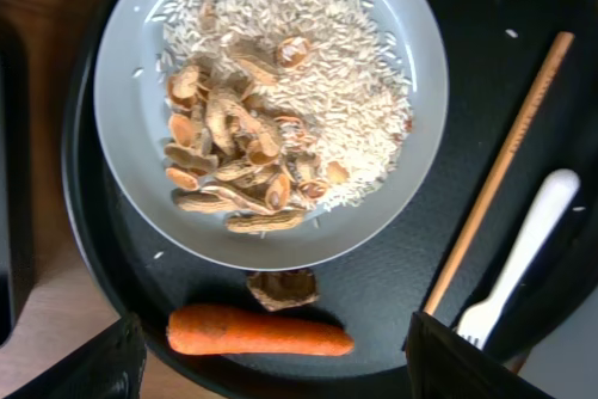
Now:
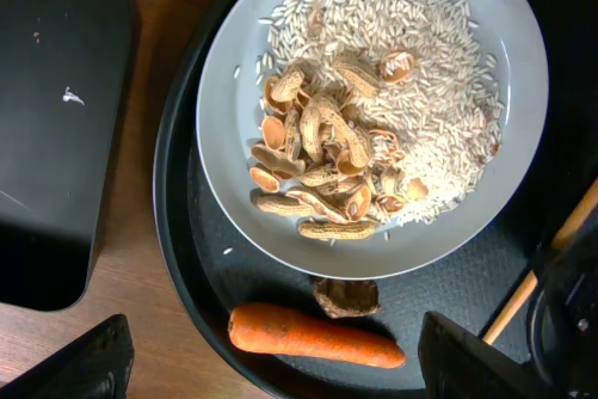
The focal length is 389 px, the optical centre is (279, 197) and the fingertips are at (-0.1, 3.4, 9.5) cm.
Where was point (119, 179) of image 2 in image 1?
[39, 211]
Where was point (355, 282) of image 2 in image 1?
[290, 272]
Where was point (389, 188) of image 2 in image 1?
[305, 174]
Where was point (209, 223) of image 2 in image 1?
[133, 229]
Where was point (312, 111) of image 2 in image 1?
[214, 104]
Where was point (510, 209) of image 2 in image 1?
[429, 183]
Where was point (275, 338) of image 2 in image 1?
[213, 338]
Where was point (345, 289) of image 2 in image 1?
[281, 280]
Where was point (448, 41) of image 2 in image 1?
[344, 22]
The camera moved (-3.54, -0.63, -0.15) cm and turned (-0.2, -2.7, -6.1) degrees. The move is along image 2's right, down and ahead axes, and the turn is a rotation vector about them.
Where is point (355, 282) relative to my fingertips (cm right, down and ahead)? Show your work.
Match in image 1: (290, 272)
Lens distortion: small
Corrected for the turn = (290, 272) rotated by (0.2, 2.7, 6.1) degrees = (300, 272)
Disparity in x = 300 - 355 = -55 px
Pixels from centre = 300 - 279 = 21 px
Depth = (focal length * move right - pixels from centre * move ahead) / disparity = (389 * (-3.54) - 21 * (-0.15)) / (-55) = (-1377.06 - (-3.15)) / (-55) = -1373.91 / (-55) = 25.0 cm
Right of the camera = (x - centre x) * depth / focal length = (355 - 279) * 25.0 / 389 = 4.9 cm
Down from the camera = (y - centre y) * depth / focal length = (282 - 197) * 25.0 / 389 = 5.5 cm
From the fingertips = (right, down, depth) - fingertips = (4.9, 5.5, 25.0) - (-0.1, 3.4, 9.5) = (5.0, 2.1, 15.5) cm
Would the fingertips close on that exact spot? no
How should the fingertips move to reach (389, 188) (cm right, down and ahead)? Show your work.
Match in image 1: (305, 174)
Lens distortion: small
Corrected for the turn = (305, 174) rotated by (0.2, 2.7, 6.1) degrees = (326, 176)
Disparity in x = 326 - 389 = -63 px
Pixels from centre = 326 - 279 = 47 px
Depth = (focal length * move right - pixels from centre * move ahead) / disparity = (389 * (-3.54) - 47 * (-0.15)) / (-63) = (-1377.06 - (-7.05)) / (-63) = -1370.01 / (-63) = 21.7 cm
Right of the camera = (x - centre x) * depth / focal length = (389 - 279) * 21.7 / 389 = 6.1 cm
Down from the camera = (y - centre y) * depth / focal length = (188 - 197) * 21.7 / 389 = -0.5 cm
From the fingertips = (right, down, depth) - fingertips = (6.1, -0.5, 21.7) - (-0.1, 3.4, 9.5) = (6.2, -3.9, 12.2) cm
Would the fingertips close on that exact spot? no
